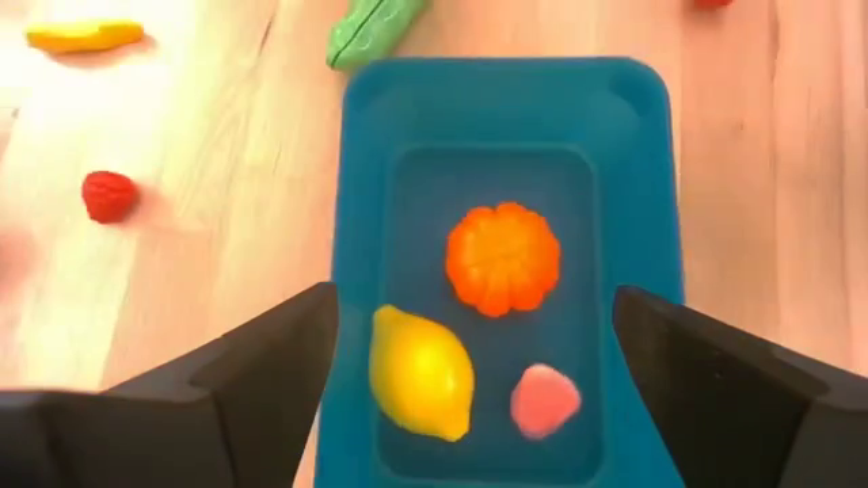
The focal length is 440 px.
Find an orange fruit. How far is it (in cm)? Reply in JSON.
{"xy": [502, 258], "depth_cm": 19.0}
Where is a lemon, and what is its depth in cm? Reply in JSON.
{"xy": [422, 373], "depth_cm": 17.8}
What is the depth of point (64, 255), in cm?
24.0
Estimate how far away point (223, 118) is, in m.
0.253
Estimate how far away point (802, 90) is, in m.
0.240
